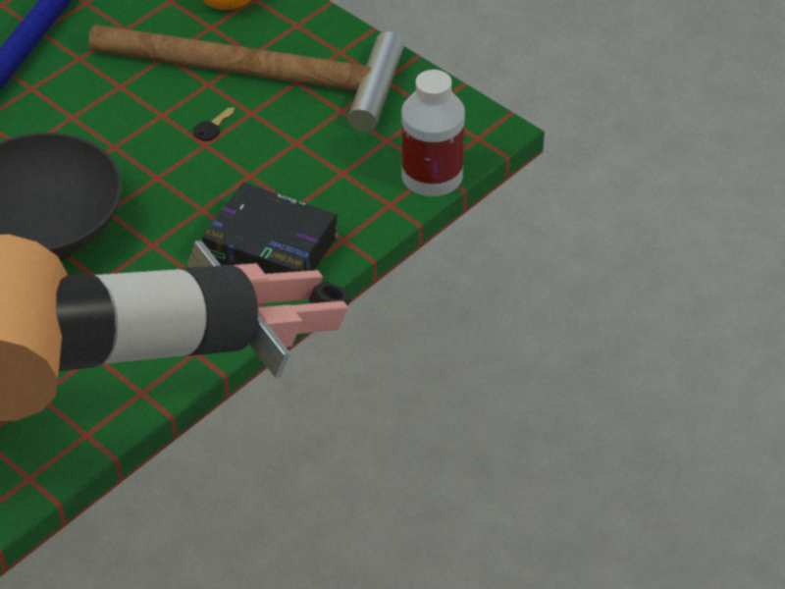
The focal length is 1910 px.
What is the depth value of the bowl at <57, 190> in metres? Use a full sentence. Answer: The camera sees the bowl at <57, 190> at a depth of 1.67 m.
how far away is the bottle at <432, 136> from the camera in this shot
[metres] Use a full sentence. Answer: Looking through the camera, the bottle at <432, 136> is about 1.62 m away.
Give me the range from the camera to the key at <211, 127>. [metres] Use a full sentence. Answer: The depth at the key at <211, 127> is 1.72 m.
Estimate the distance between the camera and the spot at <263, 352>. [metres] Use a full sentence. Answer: Measured from the camera, the spot at <263, 352> is 1.36 m away.
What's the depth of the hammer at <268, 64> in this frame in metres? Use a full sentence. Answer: The camera sees the hammer at <268, 64> at a depth of 1.75 m.
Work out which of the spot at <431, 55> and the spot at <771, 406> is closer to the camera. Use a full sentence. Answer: Of the spot at <771, 406> and the spot at <431, 55>, the one nearer the lens is the spot at <771, 406>.
